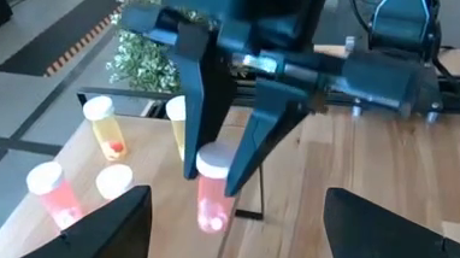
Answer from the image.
Along the viewing direction, how far away is the pinkish-red medicine bottle at [211, 205]? Give it in centimeters. Digits only.
Answer: 25.6
gripper axis vs the pinkish-red medicine bottle at [211, 205]: inside 4 cm? Reply YES or NO.
Answer: NO
